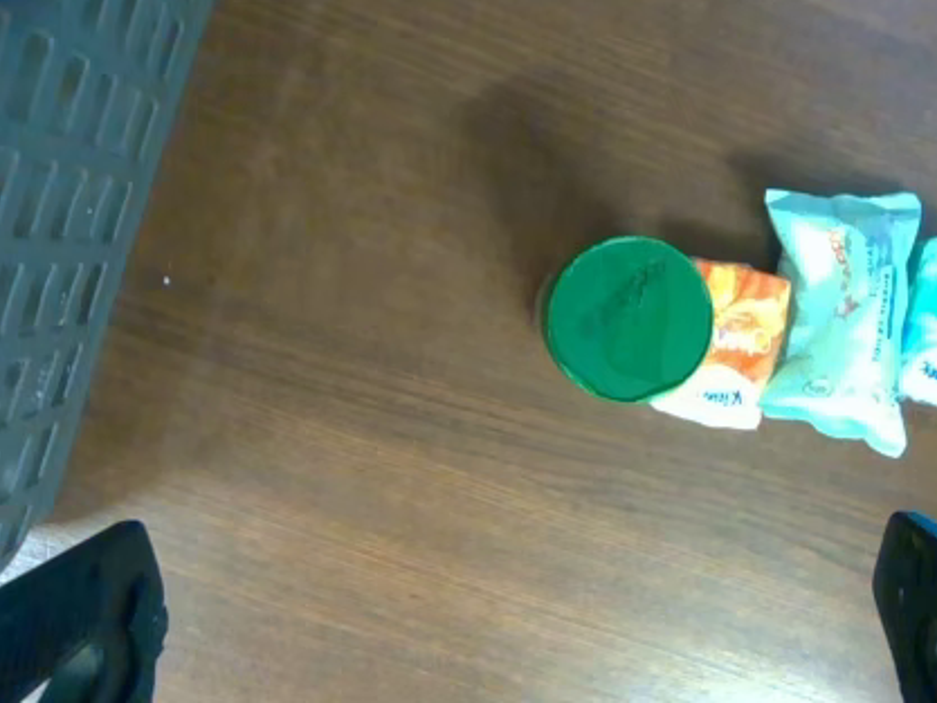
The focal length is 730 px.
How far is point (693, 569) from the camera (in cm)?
37.1
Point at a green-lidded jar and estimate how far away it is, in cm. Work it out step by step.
Location: (623, 306)
Opposite edges: (571, 377), (689, 259)
Size in pixels = sqrt((689 - 571)**2 + (377 - 259)**2) = 167 px
Physical size ~ 6.5 cm
Depth = focal length * physical size / size in pixels = 730 * 6.5 / 167 = 28.4 cm
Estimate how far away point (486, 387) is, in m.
0.366
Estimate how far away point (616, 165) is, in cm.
36.7
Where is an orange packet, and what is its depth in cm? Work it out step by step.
Location: (713, 400)
Opposite edges: (703, 424), (749, 269)
Size in pixels = sqrt((749 - 703)**2 + (424 - 269)**2) = 162 px
Physical size ~ 7.6 cm
Depth = focal length * physical size / size in pixels = 730 * 7.6 / 162 = 34.2 cm
